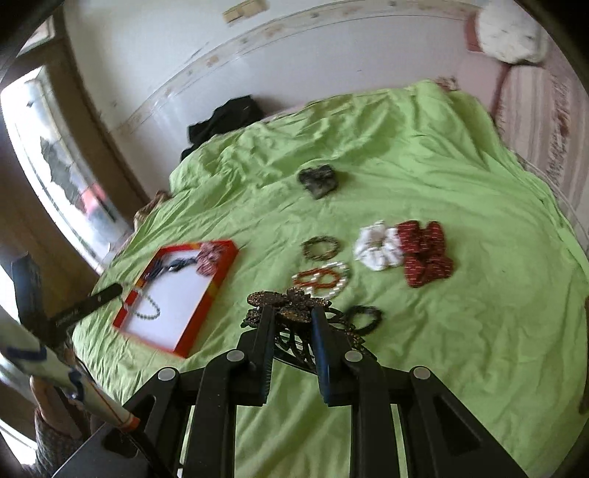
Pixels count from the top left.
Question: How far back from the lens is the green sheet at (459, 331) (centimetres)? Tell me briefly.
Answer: Close to 20.8 centimeters.

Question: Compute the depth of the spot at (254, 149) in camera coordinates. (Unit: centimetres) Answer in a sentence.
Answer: That's 64.5 centimeters.

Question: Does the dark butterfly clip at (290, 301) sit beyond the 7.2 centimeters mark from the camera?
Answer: Yes.

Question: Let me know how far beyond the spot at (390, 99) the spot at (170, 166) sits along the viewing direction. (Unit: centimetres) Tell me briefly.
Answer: 64.1 centimeters behind.

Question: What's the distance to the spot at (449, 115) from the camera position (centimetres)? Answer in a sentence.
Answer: The depth is 36.3 centimeters.

